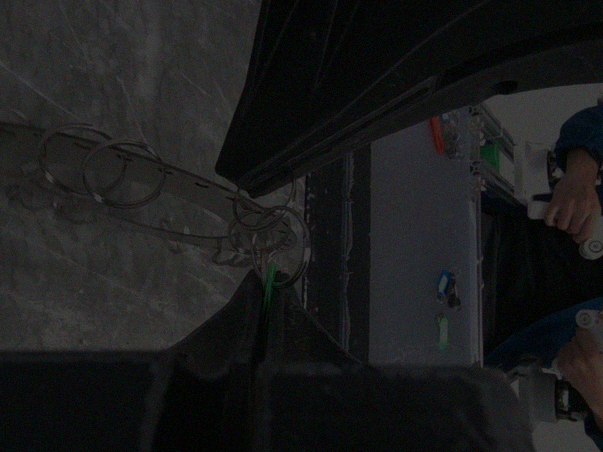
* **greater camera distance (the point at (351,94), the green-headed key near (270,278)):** The green-headed key near (270,278).
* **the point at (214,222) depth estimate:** 31.7 cm.
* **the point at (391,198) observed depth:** 54.5 cm.
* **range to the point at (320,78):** 11.4 cm.
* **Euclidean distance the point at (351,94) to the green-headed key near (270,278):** 5.8 cm.
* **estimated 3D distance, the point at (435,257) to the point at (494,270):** 45.2 cm.
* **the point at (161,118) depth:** 28.5 cm.
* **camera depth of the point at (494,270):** 101.9 cm.
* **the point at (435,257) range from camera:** 65.3 cm.
